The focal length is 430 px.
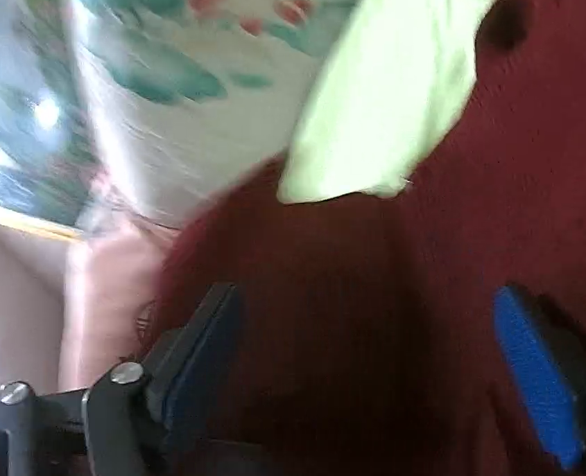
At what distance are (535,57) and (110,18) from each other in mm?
489

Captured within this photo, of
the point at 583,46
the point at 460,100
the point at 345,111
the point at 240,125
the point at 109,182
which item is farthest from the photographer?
the point at 109,182

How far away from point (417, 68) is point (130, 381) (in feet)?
0.942

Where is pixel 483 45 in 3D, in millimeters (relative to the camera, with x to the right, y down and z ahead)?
(92, -95, 180)

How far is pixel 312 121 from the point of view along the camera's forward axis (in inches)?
21.27

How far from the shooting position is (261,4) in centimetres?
41.8

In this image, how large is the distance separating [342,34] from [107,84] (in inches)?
13.95

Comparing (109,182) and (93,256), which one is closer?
(93,256)

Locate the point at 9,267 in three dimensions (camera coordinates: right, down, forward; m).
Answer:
(-1.792, 0.247, 2.252)

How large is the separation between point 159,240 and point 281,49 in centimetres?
57.6

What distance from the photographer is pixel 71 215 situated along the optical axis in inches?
60.11

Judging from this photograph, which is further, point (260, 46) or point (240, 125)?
point (240, 125)

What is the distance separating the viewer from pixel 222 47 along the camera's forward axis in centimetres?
47.5

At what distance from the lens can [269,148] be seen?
64.0 cm

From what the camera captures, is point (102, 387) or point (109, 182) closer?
point (102, 387)

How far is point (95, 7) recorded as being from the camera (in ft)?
1.433

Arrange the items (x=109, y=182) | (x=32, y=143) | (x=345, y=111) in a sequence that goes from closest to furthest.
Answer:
(x=345, y=111)
(x=109, y=182)
(x=32, y=143)

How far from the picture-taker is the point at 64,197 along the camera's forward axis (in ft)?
4.607

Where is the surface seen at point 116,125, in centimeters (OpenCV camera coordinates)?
(-29.7, -17.2, 64.6)

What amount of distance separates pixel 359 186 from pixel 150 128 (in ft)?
1.251

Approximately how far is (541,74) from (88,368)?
2.847 ft

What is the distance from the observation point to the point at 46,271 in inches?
93.43

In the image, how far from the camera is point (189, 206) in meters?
0.828
